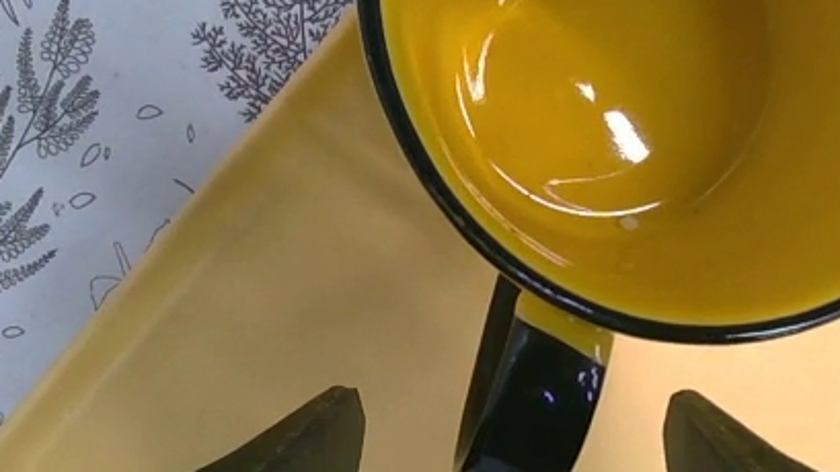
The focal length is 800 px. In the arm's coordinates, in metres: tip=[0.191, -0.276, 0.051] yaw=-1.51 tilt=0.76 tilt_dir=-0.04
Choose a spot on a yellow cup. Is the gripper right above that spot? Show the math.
Yellow cup: at (715, 58)
Spot straight below the gripper: (509, 404)
Error right in the picture ~ 0.046 m
Error up in the picture ~ 0.068 m
Picture right, in the arm's axes = (cos(yaw), sin(yaw)) = (cos(-1.51), sin(-1.51)) = (0.061, -0.998)
Picture up, in the arm's axes = (-sin(yaw), cos(yaw)) = (0.998, 0.061)
Move = error right * picture right + error up * picture up = 0.046 * (0.061, -0.998) + 0.068 * (0.998, 0.061) = (0.071, -0.042) m
Target = tip + move = (0.191, -0.276) + (0.071, -0.042) = (0.262, -0.318) m
Distance to move = sqrt(0.071**2 + (-0.042)**2) = 0.082 m
Lined up (within 0.02 m)? 0.082 >= 0.02, so no
